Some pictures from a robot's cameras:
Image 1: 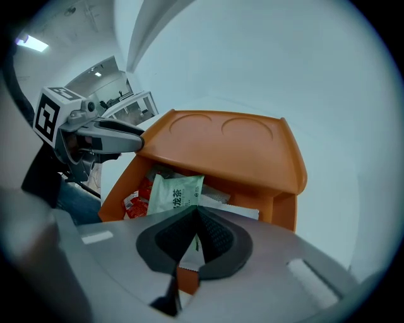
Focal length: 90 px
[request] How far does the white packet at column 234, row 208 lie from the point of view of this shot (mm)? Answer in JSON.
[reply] {"answer_mm": 115}
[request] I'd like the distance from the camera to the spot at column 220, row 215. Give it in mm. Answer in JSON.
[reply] {"answer_mm": 86}
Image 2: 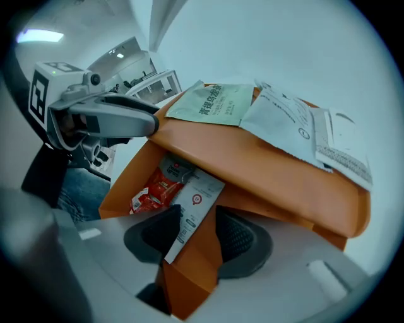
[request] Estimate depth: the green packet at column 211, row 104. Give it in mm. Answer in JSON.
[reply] {"answer_mm": 105}
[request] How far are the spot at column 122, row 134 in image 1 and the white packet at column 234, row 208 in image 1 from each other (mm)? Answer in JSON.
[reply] {"answer_mm": 189}
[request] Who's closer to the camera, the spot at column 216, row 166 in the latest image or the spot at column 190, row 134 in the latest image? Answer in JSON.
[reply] {"answer": "spot at column 216, row 166 in the latest image"}
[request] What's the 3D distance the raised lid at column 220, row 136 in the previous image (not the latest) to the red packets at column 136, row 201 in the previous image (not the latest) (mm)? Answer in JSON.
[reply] {"answer_mm": 172}
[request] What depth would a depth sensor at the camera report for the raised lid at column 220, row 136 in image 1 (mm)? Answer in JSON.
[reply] {"answer_mm": 139}
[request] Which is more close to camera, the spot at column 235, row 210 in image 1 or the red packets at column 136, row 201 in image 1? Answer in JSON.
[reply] {"answer": "spot at column 235, row 210 in image 1"}
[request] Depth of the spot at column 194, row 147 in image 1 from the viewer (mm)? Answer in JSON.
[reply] {"answer_mm": 130}
